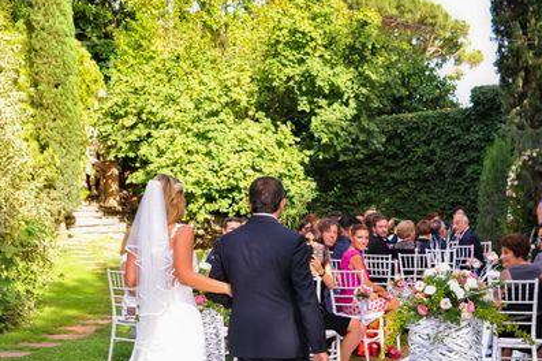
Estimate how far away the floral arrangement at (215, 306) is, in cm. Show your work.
Endpoints: (195, 298), (231, 298)
Physical span ~ 28.0 cm
Span in the image = 231 - 195 = 36 px
Focal length ~ 950 px
Distance from the camera = focal length * physical span / span in the image = 950 * 28.0 / 36 = 738.9 cm
